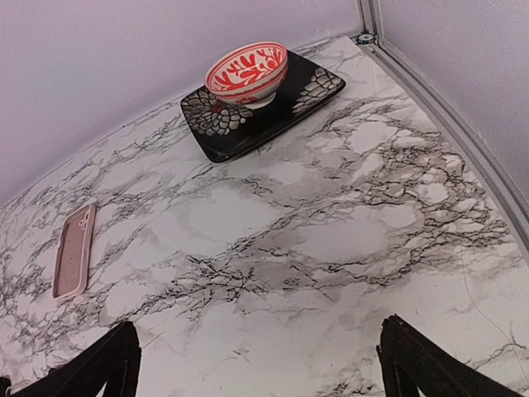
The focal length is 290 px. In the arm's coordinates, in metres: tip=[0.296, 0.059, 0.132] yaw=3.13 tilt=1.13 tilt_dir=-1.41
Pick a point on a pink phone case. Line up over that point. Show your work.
Pink phone case: at (70, 279)
Spot straight below the gripper: (316, 359)
Offset right in the picture ~ -0.323 m
Offset up in the picture ~ 0.091 m
Picture right, in the arm's axes = (cos(yaw), sin(yaw)) = (cos(3.13), sin(3.13)) = (-1.000, 0.012)
Picture up, in the arm's axes = (-sin(yaw), cos(yaw)) = (-0.012, -1.000)
Move = offset right * picture right + offset up * picture up = -0.323 * (-1.000, 0.012) + 0.091 * (-0.012, -1.000) = (0.322, -0.095) m
Goal = tip + move = (0.296, 0.059) + (0.322, -0.095) = (0.618, -0.036) m
Distance to move = sqrt(0.322**2 + (-0.095)**2) = 0.336 m
Lined up before moving (within 0.02 m)? 0.336 >= 0.02, so no
